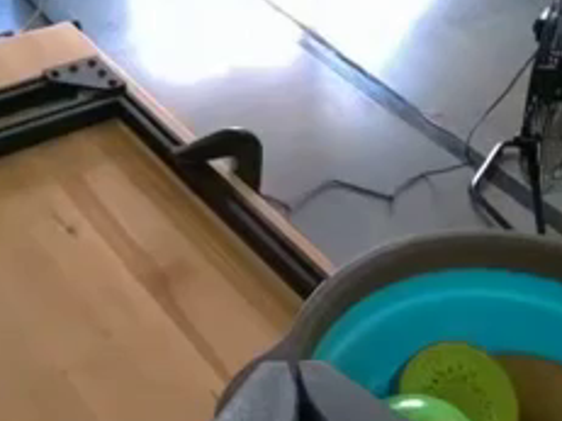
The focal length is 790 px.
depth order the point at (397, 188) vs the point at (227, 268) - farther: The point at (397, 188)
farther from lens, the point at (519, 40) or the point at (409, 266): The point at (519, 40)
the point at (470, 37) minus the point at (171, 212) depth: 215 cm
line length the point at (171, 212) to the point at (409, 266): 35 cm
estimated depth of the point at (439, 52): 272 cm
point-to-point distance the point at (519, 40)–the point at (227, 268): 246 cm
